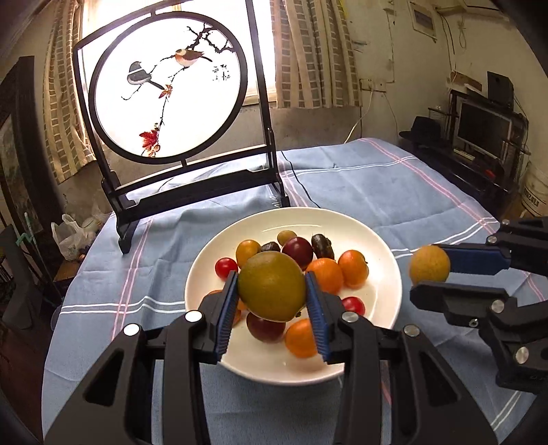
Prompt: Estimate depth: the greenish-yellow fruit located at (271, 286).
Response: 0.100m

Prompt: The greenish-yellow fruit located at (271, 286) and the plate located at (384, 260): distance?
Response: 0.191m

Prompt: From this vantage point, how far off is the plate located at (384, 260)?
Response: 0.231m

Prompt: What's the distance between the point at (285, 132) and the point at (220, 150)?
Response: 0.354m

